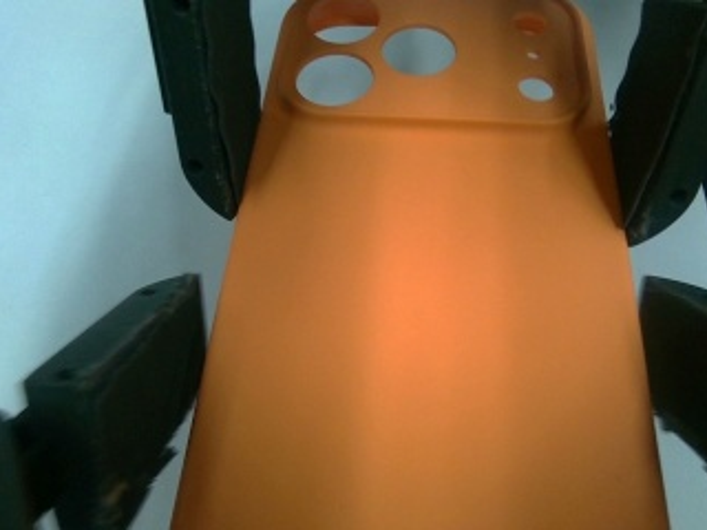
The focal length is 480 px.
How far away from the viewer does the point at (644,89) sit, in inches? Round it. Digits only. 3
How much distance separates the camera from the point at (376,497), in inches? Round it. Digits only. 3
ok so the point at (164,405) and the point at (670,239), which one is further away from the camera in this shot point at (670,239)
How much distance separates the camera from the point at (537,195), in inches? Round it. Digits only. 4
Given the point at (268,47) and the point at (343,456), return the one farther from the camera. point at (268,47)
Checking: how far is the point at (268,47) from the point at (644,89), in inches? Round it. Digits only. 7
